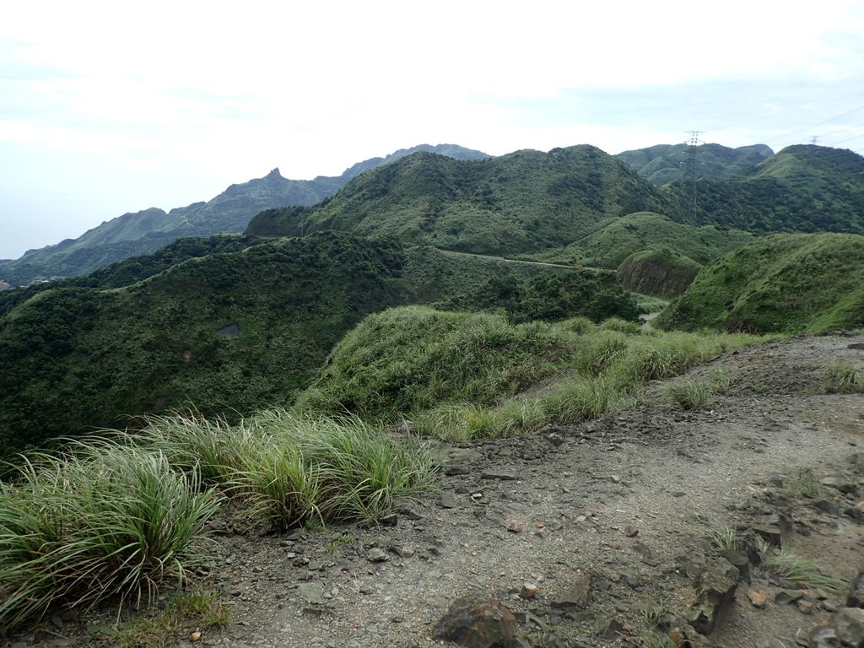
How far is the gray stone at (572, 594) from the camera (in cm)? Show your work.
Edges: (555, 608), (590, 574)
Physical size ≈ 25.3 cm
Apparent size = √((590 - 555)² + (608 - 574)²) = 49 px
Focal length ≈ 500 px
Depth = focal length × physical size / apparent size = 500 × 25.3 / 49 = 258.2 cm
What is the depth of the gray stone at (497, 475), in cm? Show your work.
Edges: (481, 474), (518, 476)
Physical size ≈ 31.1 cm
Apparent size = √((518 - 481)² + (476 - 474)²) = 37 px
Depth = focal length × physical size / apparent size = 500 × 31.1 / 37 = 420.3 cm
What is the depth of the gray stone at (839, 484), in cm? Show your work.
Edges: (823, 478), (857, 489)
Physical size ≈ 27.2 cm
Apparent size = √((857 - 823)² + (489 - 478)²) = 36 px
Depth = focal length × physical size / apparent size = 500 × 27.2 / 36 = 377.8 cm
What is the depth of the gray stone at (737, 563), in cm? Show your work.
Edges: (722, 550), (750, 581)
Physical size ≈ 23.8 cm
Apparent size = √((750 - 722)² + (581 - 550)²) = 42 px
Depth = focal length × physical size / apparent size = 500 × 23.8 / 42 = 283.3 cm
